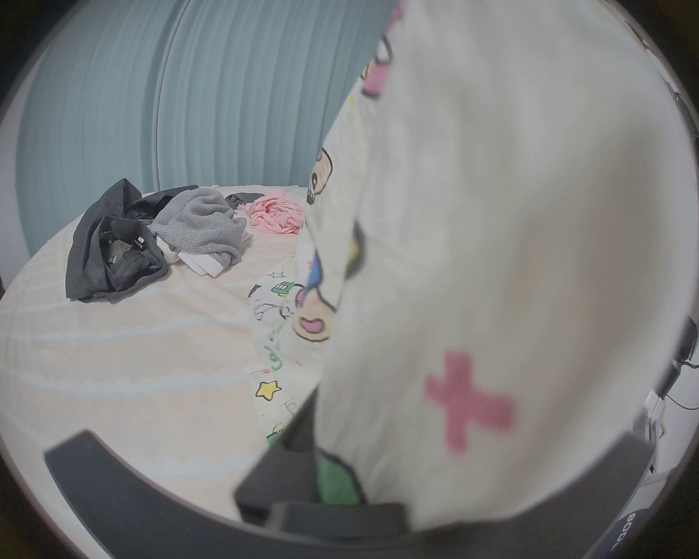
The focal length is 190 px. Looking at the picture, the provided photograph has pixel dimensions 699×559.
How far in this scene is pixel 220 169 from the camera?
3.416ft

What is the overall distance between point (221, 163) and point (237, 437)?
1.516m

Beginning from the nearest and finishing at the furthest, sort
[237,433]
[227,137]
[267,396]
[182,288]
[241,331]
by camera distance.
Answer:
1. [237,433]
2. [267,396]
3. [241,331]
4. [182,288]
5. [227,137]

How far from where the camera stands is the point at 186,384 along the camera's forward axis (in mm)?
126

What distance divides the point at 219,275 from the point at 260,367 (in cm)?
17.9

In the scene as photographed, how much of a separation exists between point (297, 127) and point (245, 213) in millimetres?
1114

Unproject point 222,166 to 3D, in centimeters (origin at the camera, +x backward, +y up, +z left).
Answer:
(-103.5, 77.6, 87.5)

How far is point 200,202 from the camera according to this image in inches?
11.15

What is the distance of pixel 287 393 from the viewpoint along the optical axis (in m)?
0.151

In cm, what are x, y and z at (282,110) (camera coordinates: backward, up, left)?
(-100.8, 117.8, 46.8)

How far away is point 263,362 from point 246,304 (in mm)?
86

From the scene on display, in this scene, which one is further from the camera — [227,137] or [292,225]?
[227,137]

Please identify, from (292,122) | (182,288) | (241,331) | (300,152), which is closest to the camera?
(241,331)

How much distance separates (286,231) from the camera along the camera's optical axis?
43.5 centimetres

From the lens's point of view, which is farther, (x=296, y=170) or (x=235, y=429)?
(x=296, y=170)

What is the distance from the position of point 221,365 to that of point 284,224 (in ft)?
1.145

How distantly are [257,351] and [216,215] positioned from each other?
0.875 ft

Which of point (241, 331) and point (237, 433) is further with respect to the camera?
point (241, 331)

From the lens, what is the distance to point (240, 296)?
0.233 metres

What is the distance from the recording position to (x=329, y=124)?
123.0cm

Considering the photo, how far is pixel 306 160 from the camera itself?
1319 millimetres

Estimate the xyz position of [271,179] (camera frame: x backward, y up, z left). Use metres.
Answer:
(-1.270, 0.750, 0.589)

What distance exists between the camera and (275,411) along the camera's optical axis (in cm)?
13.4
